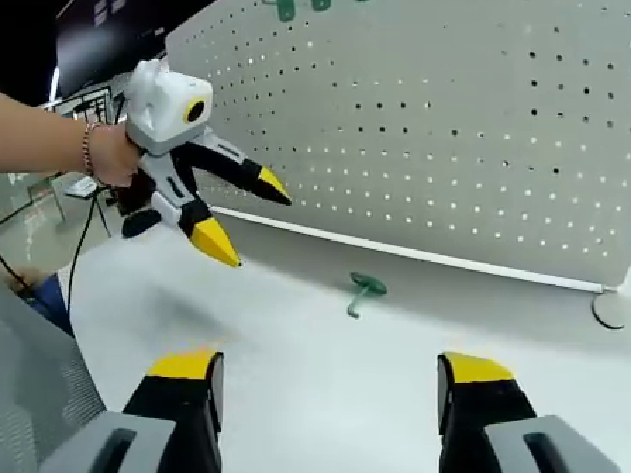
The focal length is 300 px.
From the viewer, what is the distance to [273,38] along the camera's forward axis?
0.307 meters

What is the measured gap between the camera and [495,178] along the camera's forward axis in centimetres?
24.5

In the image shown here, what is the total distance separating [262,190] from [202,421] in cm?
27.3

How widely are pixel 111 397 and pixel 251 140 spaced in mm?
383

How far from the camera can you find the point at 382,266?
1.131 ft

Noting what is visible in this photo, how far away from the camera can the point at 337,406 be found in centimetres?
20.0

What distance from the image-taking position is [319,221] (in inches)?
16.42

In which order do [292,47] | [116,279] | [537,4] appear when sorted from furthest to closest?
1. [116,279]
2. [292,47]
3. [537,4]

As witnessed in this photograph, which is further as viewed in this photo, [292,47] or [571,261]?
[292,47]

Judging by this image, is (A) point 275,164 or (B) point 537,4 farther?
(A) point 275,164

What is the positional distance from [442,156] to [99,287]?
1.712 feet

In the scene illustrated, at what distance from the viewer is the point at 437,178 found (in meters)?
0.283

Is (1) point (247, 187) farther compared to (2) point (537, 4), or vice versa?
(1) point (247, 187)

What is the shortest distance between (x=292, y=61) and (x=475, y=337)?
35.4 cm

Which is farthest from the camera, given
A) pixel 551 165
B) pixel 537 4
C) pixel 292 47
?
pixel 292 47

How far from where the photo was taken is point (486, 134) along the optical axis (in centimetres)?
23.0

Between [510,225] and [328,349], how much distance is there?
21.6 centimetres

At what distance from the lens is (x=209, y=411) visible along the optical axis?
0.077 meters

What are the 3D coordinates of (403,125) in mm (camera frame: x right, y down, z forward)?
(89, -111, 277)

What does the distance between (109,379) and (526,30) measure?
515 mm

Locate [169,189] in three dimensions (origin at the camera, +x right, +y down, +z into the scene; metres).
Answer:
(-0.128, -0.040, 0.238)

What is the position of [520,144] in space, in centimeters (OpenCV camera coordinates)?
(18.5, -8.1, 21.3)

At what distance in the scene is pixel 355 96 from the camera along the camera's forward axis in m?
0.290
